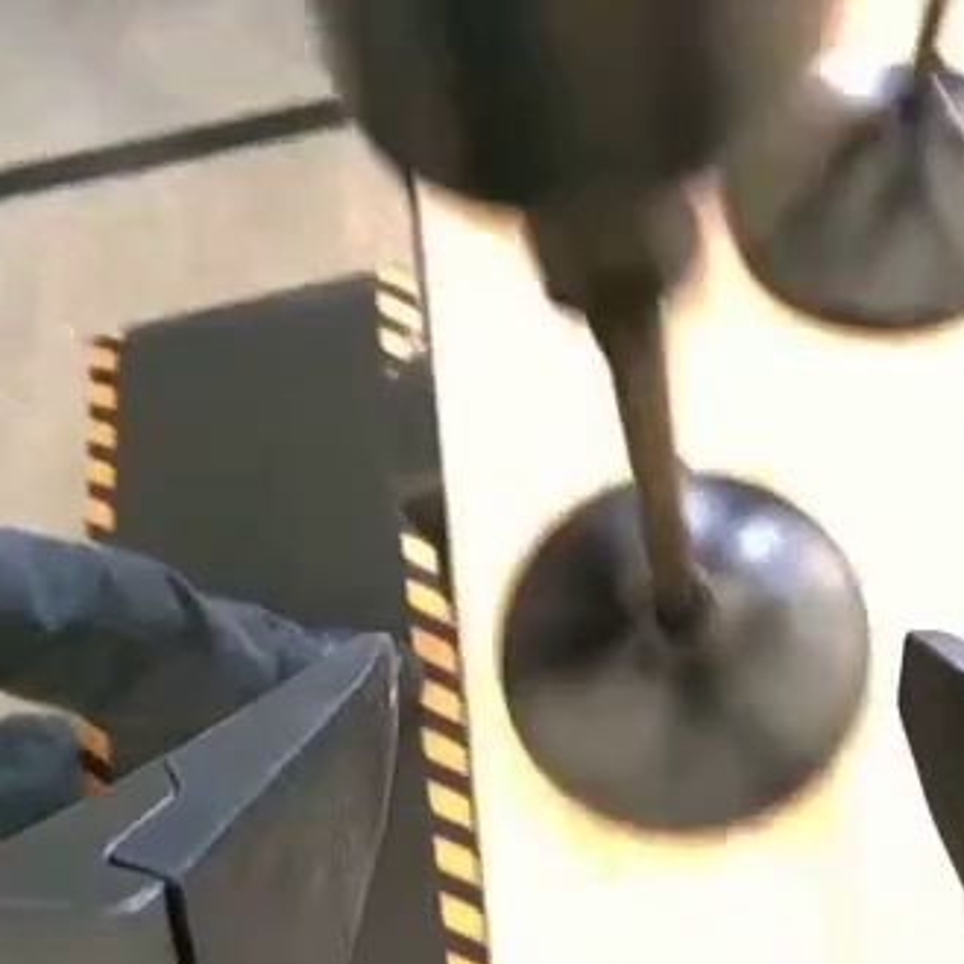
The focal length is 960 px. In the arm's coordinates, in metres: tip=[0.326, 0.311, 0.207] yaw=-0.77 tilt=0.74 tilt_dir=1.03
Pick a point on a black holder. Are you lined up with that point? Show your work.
Black holder: pixel (681, 651)
Going straight down, the gripper lands at: (704, 743)
Error right in the image ~ -0.003 m
Error up in the image ~ 0.013 m
Image right, in the arm's axes = (cos(yaw), sin(yaw)) = (cos(-0.77), sin(-0.77)) = (0.718, -0.696)
Image up, in the arm's axes = (-sin(yaw), cos(yaw)) = (0.696, 0.718)
Move = error right * image right + error up * image up = -0.003 * (0.718, -0.696) + 0.013 * (0.696, 0.718) = (0.007, 0.011) m
New position = tip + move = (0.326, 0.311) + (0.007, 0.011) = (0.333, 0.322) m
Distance to move = sqrt(0.007**2 + 0.011**2) = 0.013 m
Lined up (within 0.02 m)? 0.013 < 0.02, so yes
